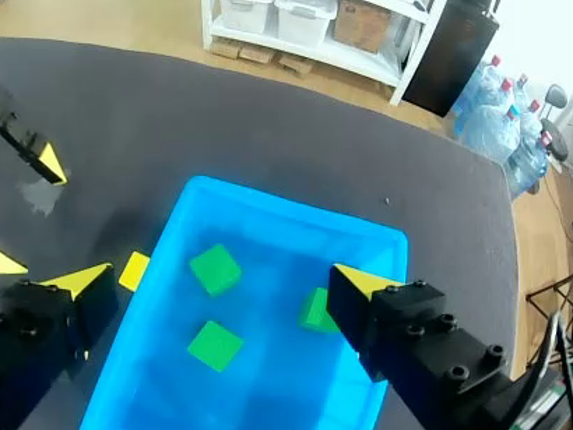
Question: Estimate the true distance between pixel (x=203, y=49) and pixel (x=101, y=305). (in mm) Number only.
Answer: 1692

Question: Find the distance between pixel (x=196, y=141) and pixel (x=347, y=94). (in mm) Number only.
Answer: 1291

Question: How long would a straight line from pixel (x=337, y=161) to pixel (x=204, y=339) be? (in mm) Number only.
Answer: 227

Question: does pixel (x=204, y=339) sit further than 90 mm away from the lens
Write 1 for yes and 0 for no.
Answer: 1

Question: What depth would a depth sensor at the camera report for pixel (x=196, y=141)? (in mm) Number only.
Answer: 302

